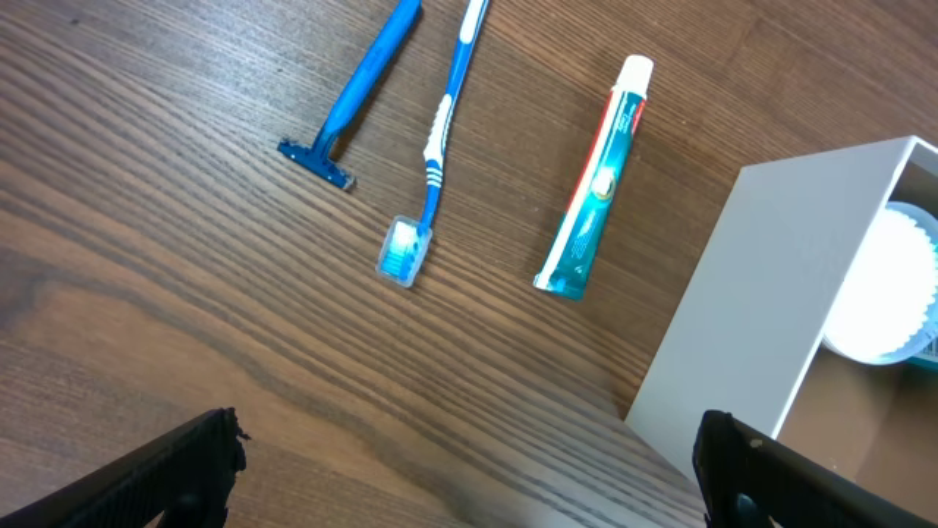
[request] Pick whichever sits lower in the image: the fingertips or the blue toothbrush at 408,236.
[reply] the fingertips
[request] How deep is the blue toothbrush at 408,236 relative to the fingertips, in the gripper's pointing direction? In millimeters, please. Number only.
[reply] 173
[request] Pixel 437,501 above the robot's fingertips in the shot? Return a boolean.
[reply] false
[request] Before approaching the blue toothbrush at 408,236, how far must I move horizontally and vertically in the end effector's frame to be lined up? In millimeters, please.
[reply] left 34 / down 30
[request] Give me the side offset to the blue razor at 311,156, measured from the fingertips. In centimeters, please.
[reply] left 8.5
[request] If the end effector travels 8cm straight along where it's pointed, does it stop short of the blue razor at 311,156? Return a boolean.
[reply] true
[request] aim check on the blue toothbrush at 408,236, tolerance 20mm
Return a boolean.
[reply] false
